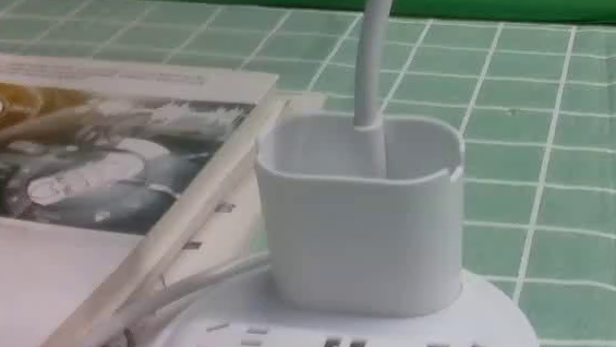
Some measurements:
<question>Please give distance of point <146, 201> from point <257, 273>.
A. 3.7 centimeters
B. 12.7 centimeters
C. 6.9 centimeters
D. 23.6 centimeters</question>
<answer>C</answer>
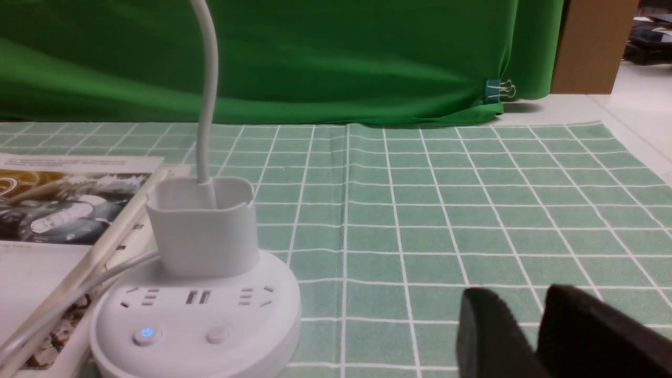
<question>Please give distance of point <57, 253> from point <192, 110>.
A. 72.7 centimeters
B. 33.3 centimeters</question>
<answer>B</answer>
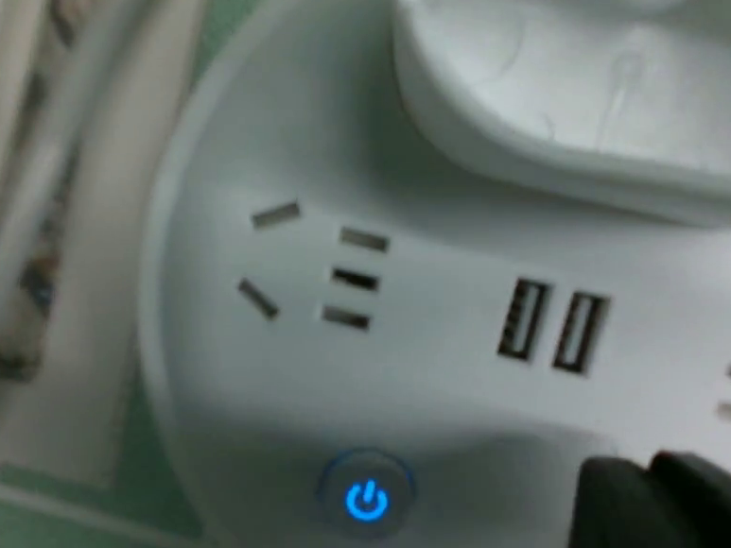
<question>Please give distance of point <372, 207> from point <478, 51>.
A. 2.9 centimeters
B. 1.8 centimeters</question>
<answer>A</answer>
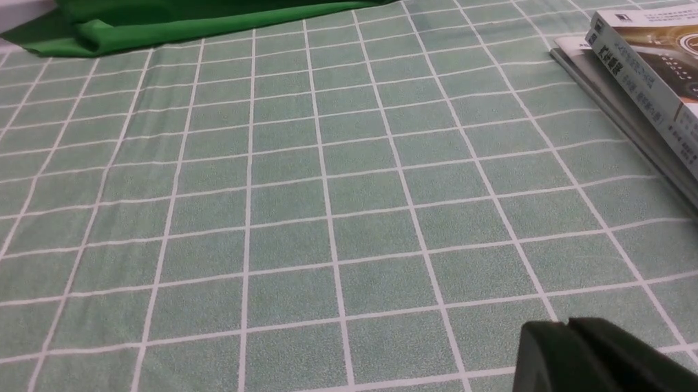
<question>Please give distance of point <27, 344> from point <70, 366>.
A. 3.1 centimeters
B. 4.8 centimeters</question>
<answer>A</answer>
